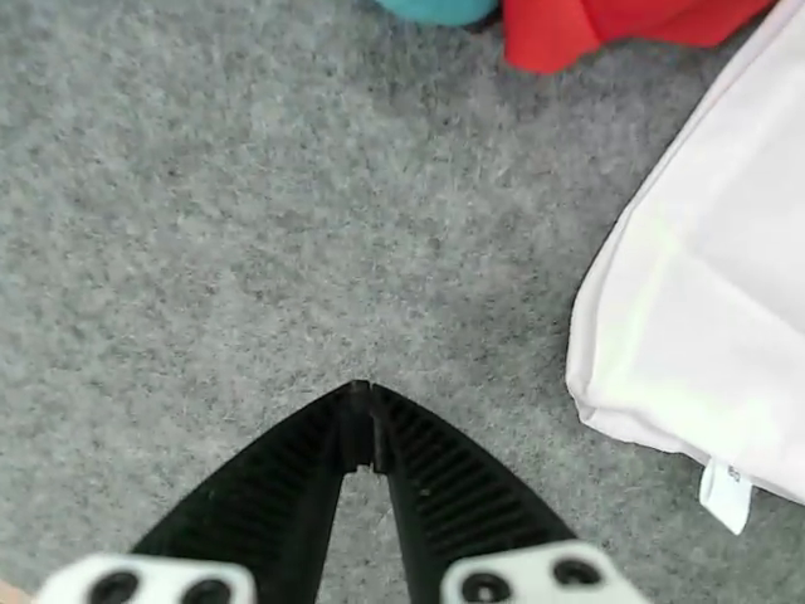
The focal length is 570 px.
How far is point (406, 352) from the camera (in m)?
0.162
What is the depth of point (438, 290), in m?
0.155
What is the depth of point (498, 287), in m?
0.155
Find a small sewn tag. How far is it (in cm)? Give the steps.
Pixel: (727, 495)
Edges: (702, 473), (749, 513)
Apparent size = sqrt((749 - 702)**2 + (513 - 473)**2) = 62 px
Actual size ~ 1.7 cm
Depth = focal length * actual size / apparent size = 570 * 1.7 / 62 = 15.6 cm
